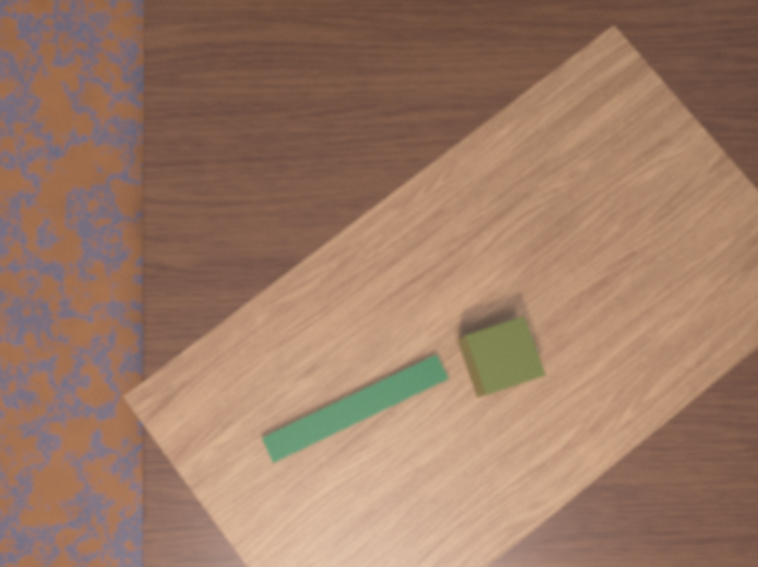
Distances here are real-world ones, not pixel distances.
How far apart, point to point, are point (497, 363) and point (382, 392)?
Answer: ~4.5 in
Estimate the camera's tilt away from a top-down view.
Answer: ~9 deg
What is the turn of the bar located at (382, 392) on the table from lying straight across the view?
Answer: ~26 deg
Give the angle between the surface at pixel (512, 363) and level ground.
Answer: ~0 deg
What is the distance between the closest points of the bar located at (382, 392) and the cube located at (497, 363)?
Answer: ~0.8 in
